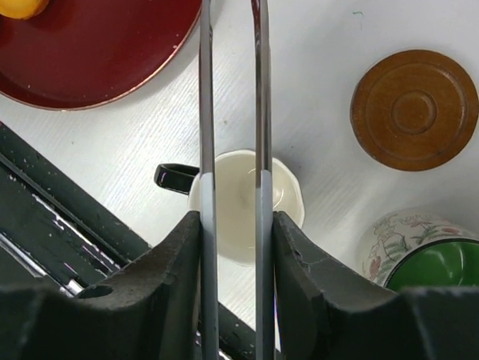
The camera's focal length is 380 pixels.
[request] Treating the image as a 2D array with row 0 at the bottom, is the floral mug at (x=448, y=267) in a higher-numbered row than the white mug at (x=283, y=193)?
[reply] No.
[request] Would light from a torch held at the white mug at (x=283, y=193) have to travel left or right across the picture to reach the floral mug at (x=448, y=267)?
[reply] Right.
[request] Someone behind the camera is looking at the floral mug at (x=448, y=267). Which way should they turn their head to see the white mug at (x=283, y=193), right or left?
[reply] Left.
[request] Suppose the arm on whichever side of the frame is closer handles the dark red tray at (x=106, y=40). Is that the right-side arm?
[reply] No.
